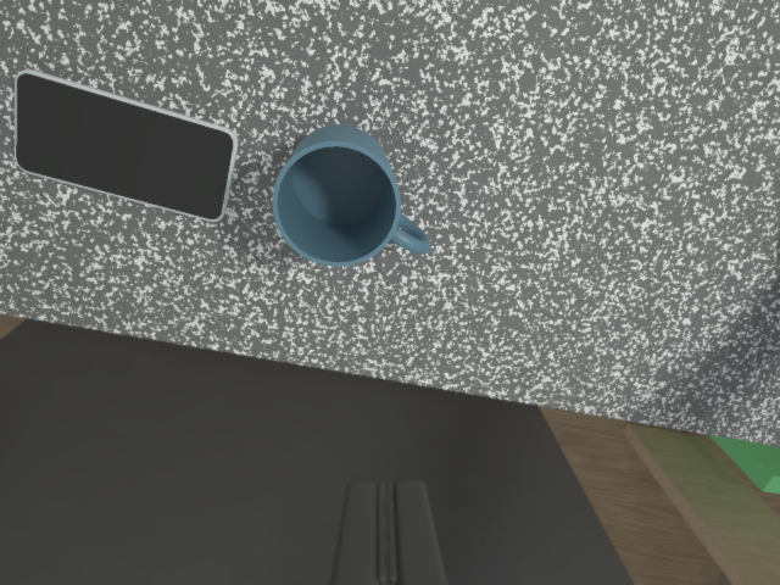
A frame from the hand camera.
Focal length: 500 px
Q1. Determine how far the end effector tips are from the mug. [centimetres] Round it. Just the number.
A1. 29

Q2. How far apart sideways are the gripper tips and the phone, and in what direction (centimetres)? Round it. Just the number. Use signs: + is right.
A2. -18

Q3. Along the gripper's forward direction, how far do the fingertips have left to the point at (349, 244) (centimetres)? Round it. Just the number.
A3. 24

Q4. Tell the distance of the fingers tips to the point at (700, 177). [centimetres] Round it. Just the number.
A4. 40

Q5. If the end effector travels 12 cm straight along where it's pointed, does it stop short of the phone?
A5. Yep.

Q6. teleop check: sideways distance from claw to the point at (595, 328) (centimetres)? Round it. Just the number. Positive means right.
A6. 20

